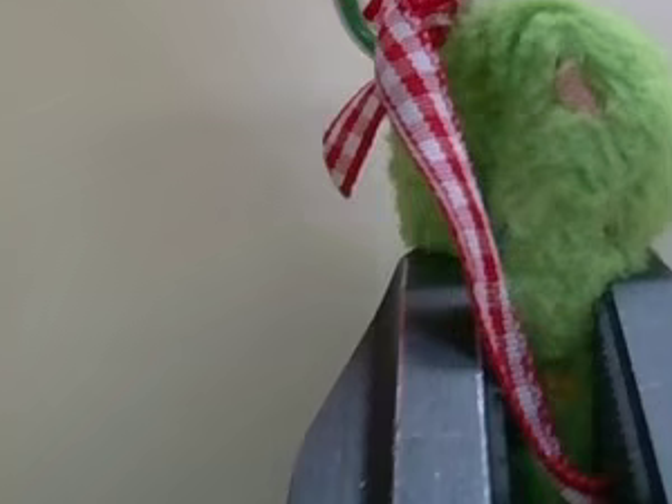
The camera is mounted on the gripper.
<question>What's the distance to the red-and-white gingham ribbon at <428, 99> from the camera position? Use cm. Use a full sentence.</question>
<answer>The distance from the camera to the red-and-white gingham ribbon at <428, 99> is 7.8 cm.</answer>
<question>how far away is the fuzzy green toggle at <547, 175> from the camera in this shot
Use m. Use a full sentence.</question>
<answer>From the lens, the fuzzy green toggle at <547, 175> is about 0.077 m away.</answer>
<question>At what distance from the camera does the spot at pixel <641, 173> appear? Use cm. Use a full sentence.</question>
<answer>The spot at pixel <641, 173> lies at roughly 7.7 cm from the camera.</answer>
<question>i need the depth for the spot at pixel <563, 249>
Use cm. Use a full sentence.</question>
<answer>Seen from the camera, the spot at pixel <563, 249> lies at a depth of 7.6 cm.</answer>
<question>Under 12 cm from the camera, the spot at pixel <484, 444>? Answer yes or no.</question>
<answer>yes</answer>
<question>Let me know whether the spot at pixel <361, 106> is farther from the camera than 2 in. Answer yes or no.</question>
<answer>yes</answer>
